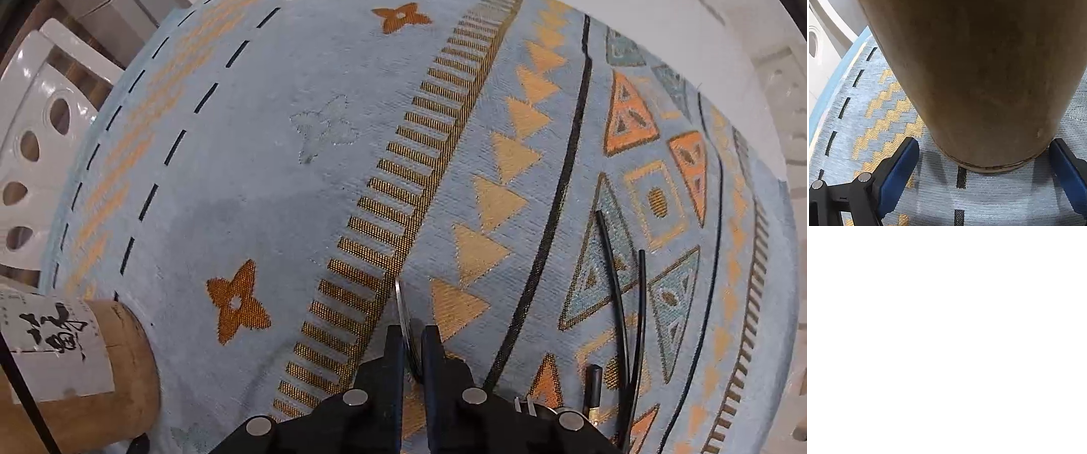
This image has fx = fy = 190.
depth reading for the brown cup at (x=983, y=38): 36 mm
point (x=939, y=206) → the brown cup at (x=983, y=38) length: 106 mm
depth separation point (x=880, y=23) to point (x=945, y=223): 58 mm
